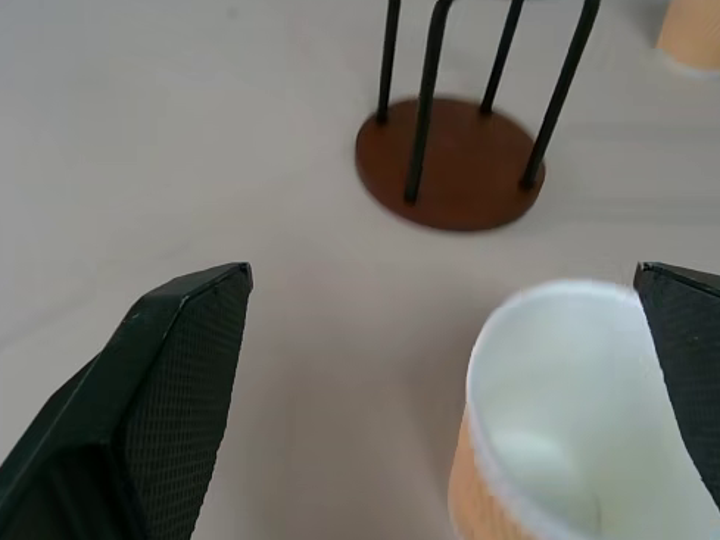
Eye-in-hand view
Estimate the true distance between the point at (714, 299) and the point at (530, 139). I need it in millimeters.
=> 263 millimeters
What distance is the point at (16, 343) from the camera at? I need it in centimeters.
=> 25.5 centimeters
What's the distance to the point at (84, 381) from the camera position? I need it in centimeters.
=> 6.6 centimeters
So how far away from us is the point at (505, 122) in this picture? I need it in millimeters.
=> 334 millimeters
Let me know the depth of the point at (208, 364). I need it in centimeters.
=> 8.4 centimeters
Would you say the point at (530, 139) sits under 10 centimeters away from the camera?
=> nope
